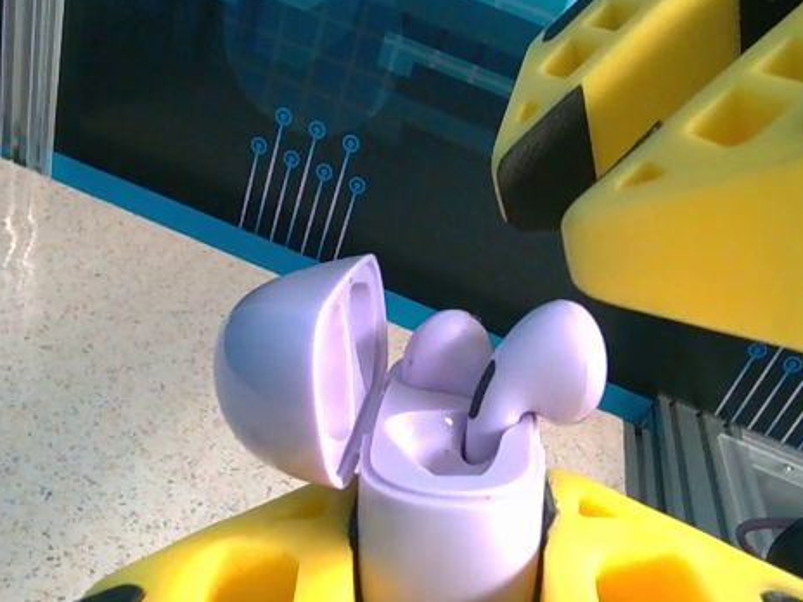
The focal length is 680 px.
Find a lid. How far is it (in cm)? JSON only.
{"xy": [298, 365], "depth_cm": 6.6}
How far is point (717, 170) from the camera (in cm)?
8.4
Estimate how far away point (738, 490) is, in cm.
59.1
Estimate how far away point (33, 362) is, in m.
0.461
